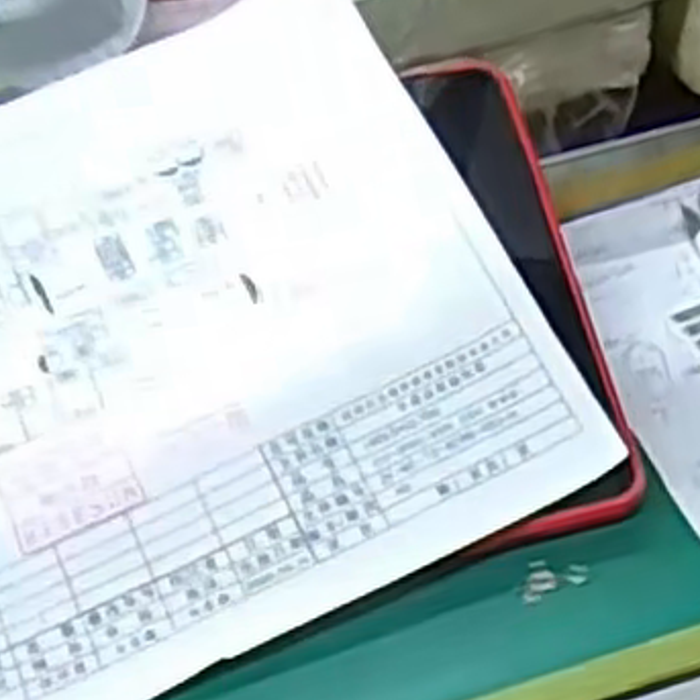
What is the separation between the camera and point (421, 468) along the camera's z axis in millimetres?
383

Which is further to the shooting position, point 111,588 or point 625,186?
point 625,186

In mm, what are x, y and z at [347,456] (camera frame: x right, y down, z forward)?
(0, 30, 388)

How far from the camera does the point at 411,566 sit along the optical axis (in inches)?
14.63

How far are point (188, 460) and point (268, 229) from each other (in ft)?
0.258

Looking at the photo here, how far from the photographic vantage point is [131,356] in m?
0.414

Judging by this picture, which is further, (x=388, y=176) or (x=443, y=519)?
(x=388, y=176)

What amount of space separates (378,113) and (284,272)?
6.0cm

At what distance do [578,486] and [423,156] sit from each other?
0.117 meters

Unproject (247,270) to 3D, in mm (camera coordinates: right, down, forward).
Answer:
(-31, -24, 422)

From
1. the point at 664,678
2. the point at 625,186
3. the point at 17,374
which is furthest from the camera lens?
the point at 625,186

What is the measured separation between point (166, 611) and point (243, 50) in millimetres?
189

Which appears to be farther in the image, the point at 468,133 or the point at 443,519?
the point at 468,133

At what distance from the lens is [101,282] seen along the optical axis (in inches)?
16.87

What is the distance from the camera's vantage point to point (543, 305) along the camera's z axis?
15.49 inches

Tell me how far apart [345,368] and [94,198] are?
103 millimetres

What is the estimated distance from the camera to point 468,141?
42.7 cm

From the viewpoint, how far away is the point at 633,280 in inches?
17.81

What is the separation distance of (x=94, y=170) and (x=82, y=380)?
7.3 centimetres

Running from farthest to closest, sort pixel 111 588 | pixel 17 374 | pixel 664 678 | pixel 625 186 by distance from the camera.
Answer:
1. pixel 625 186
2. pixel 17 374
3. pixel 111 588
4. pixel 664 678

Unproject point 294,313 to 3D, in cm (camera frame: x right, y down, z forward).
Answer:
(-1.6, -1.1, 41.3)

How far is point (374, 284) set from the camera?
1.349 ft

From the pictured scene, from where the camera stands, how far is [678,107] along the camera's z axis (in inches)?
23.22
